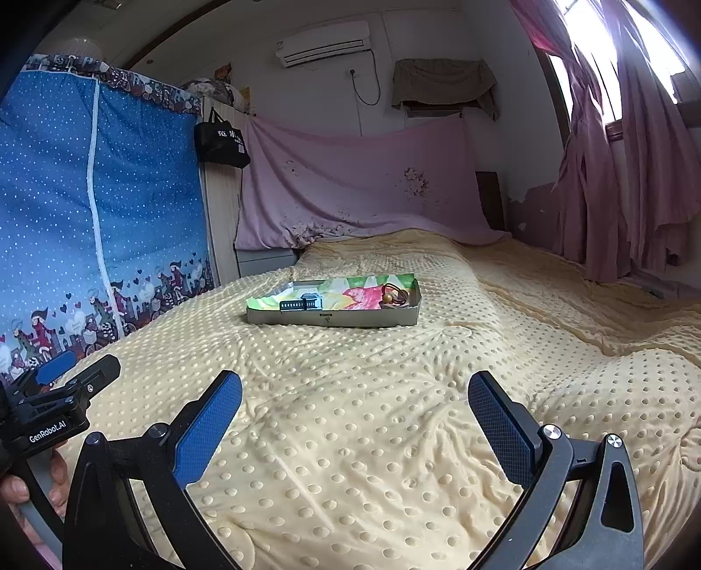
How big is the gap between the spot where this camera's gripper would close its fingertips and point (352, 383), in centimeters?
18.8

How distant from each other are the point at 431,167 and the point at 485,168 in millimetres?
426

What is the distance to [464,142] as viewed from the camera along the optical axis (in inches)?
65.00

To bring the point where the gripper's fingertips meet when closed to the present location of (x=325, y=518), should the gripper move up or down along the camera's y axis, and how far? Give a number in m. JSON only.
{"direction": "down", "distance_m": 0.121}

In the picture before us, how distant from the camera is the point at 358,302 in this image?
0.626 m

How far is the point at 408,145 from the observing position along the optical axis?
174.3 cm

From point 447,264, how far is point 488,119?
5.137 feet

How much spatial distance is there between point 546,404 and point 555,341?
281 mm

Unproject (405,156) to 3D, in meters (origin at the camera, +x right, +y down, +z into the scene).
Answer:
(0.389, -1.019, 1.760)

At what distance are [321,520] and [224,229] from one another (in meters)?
1.776

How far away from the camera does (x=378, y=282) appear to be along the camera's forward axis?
70.0 cm

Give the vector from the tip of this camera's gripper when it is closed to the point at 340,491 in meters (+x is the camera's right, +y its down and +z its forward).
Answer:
(-0.010, 0.115, 0.039)

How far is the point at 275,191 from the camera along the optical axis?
176.3 cm

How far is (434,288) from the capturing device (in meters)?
0.668

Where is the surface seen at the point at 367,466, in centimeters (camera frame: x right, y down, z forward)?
(1.3, 14.4, 19.4)

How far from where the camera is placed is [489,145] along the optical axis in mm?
1617

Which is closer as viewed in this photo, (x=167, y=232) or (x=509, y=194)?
(x=167, y=232)

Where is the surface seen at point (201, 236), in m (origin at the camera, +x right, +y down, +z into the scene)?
(-0.825, -0.321, 1.284)

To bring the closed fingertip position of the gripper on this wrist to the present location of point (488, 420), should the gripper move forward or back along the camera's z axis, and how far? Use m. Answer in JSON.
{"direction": "back", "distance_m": 0.045}

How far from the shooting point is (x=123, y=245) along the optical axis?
786 mm

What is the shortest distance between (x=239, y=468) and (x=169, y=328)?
452 millimetres

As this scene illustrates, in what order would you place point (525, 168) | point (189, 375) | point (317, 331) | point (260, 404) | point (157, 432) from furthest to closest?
point (525, 168) → point (317, 331) → point (189, 375) → point (260, 404) → point (157, 432)

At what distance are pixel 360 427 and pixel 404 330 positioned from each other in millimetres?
217

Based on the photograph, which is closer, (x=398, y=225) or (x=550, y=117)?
(x=550, y=117)

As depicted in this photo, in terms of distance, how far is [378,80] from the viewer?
162.7cm

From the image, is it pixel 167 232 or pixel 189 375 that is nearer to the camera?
pixel 189 375

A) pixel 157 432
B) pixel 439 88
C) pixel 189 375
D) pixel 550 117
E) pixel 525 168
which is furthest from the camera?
pixel 439 88
